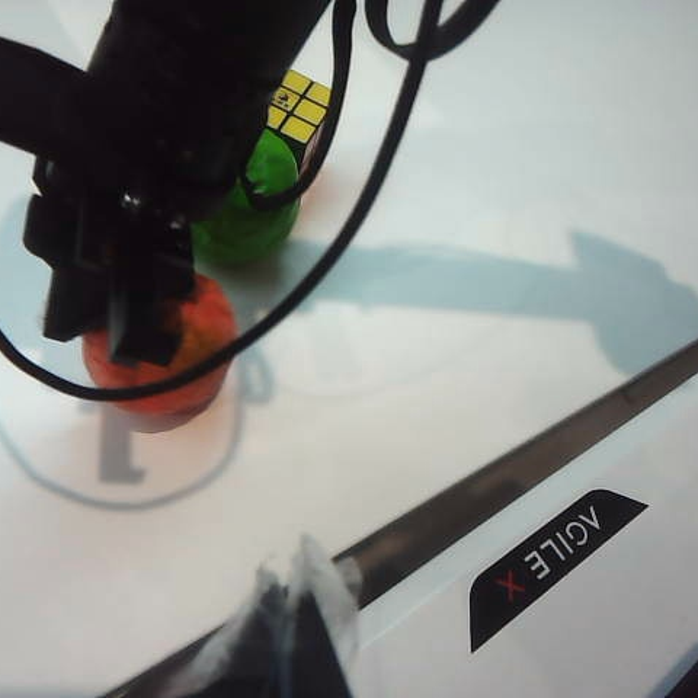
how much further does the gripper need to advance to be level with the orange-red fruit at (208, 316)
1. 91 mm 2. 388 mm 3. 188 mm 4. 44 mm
3.
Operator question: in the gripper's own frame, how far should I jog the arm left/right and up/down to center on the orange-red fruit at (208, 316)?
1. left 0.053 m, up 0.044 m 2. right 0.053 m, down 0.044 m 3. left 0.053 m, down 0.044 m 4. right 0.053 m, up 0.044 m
3.
